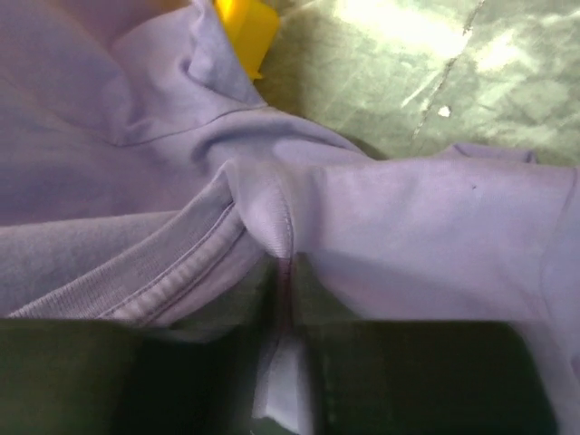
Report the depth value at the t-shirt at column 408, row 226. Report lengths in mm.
Roughly 157 millimeters.
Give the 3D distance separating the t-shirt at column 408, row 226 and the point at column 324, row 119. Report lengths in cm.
Roughly 10 centimeters in a straight line.
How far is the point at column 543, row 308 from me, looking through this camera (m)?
The camera is 0.15 meters from the point at column 543, row 308.
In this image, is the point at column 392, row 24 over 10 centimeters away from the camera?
yes
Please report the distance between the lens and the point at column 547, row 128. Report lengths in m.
I'd say 0.17 meters.
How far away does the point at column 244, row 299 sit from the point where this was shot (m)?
About 0.09 meters from the camera.
